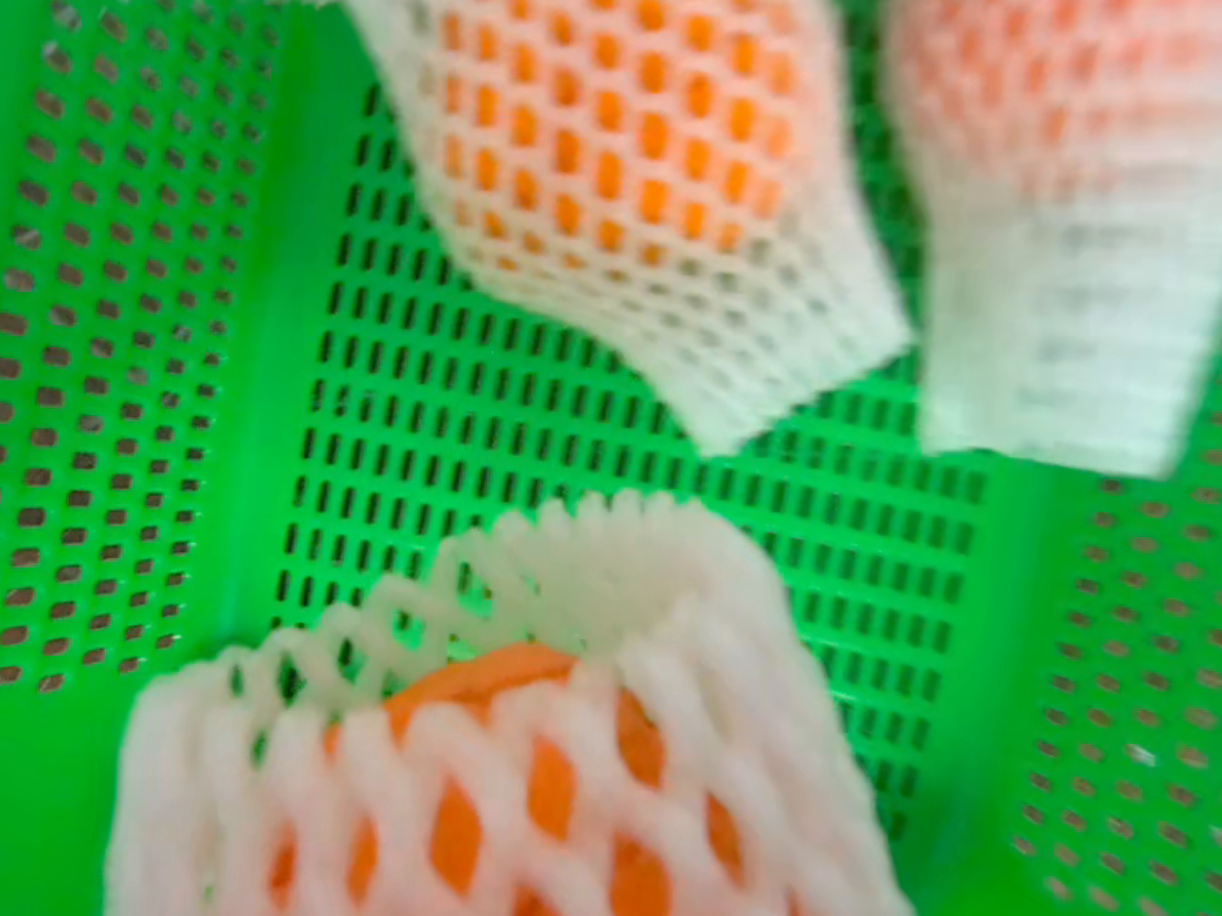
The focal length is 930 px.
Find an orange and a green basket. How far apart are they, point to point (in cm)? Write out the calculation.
Orange: pixel (622, 55), depth ≈ 16.0 cm
Green basket: pixel (1208, 704), depth ≈ 16.7 cm
Offset in the image plane ≈ 15.0 cm
Depth offset = 16.7 - 16.0 = 0.7 cm
Distance = √(offset in the image plane² + depth offset²) = √(15.0² + 0.7²) = 15.0 cm
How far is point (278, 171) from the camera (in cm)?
23.1
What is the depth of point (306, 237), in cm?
23.5
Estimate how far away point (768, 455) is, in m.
0.228
